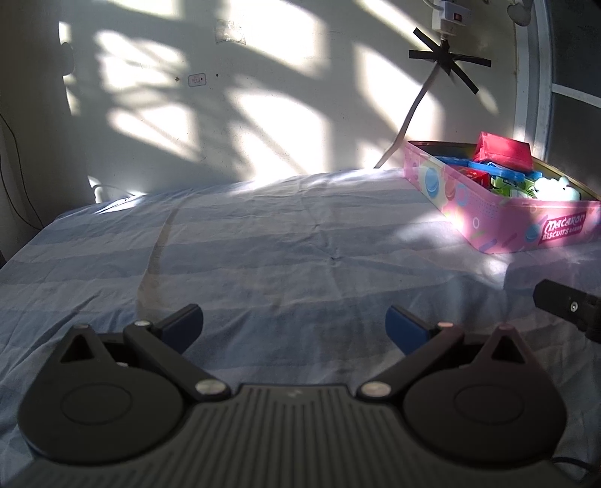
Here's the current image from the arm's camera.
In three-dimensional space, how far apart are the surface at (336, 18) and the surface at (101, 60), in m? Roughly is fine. 0.47 metres
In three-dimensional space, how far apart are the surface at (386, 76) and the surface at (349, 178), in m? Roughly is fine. 0.23 metres
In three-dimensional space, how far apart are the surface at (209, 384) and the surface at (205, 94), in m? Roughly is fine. 0.52 metres
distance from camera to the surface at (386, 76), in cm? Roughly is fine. 46 centimetres
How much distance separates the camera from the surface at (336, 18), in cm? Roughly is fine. 39 centimetres
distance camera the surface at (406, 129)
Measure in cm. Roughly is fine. 52 centimetres
